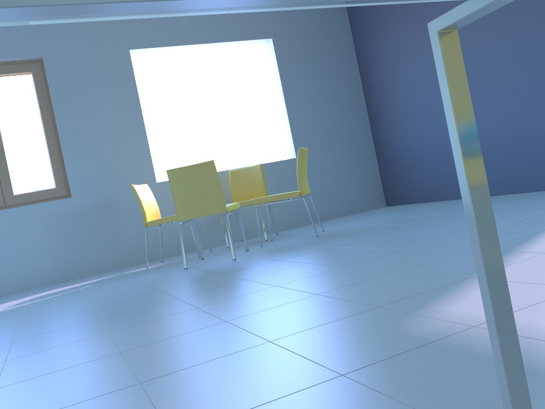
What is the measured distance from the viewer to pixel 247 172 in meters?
5.14

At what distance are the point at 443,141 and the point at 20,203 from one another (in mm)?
3814

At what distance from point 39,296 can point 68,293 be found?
0.34 m

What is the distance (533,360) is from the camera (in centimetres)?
97

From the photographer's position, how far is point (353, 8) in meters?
5.84

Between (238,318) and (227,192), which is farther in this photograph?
(227,192)

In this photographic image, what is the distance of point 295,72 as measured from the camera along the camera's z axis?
5.66m

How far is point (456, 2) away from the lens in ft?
14.8

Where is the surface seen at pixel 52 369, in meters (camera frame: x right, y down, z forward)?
(-0.66, 0.50, 1.62)

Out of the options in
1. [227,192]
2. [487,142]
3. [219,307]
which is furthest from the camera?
[227,192]

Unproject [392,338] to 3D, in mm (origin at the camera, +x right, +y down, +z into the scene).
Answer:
(281, 314, 1262)

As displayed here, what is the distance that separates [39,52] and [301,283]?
12.1ft

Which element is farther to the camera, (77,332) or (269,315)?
(77,332)

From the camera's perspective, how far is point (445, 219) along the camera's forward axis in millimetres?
3518

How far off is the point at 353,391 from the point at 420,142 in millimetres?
4557

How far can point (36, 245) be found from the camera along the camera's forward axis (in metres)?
4.60

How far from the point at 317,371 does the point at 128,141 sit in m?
4.18

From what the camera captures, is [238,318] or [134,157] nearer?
[238,318]

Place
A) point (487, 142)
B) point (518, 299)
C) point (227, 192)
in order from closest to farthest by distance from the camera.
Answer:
point (518, 299) → point (487, 142) → point (227, 192)

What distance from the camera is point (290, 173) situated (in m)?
5.57

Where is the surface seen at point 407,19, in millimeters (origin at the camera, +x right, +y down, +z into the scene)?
(1280, -1754, 5096)

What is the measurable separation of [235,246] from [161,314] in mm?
2614

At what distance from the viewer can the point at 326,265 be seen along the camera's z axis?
8.47ft
